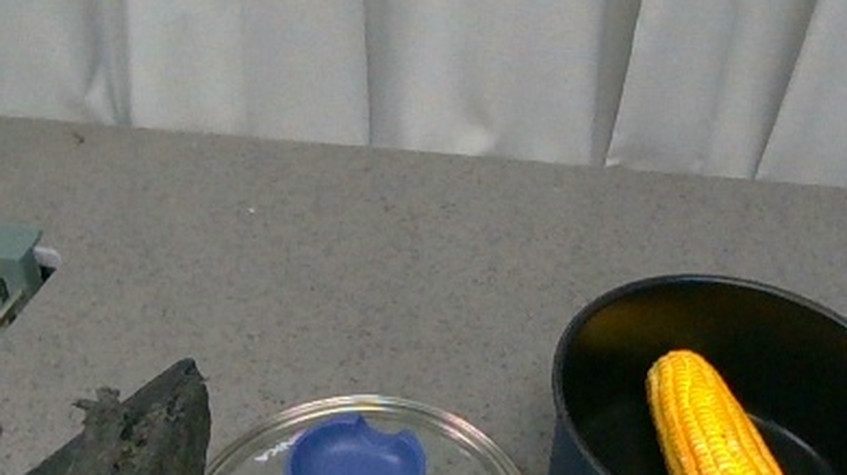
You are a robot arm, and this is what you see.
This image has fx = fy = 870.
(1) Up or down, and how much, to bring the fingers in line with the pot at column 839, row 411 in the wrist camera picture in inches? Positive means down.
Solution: +8.9
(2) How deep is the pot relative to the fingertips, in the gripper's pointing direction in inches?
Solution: 10.0
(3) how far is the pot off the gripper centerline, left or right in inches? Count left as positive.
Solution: -6.7
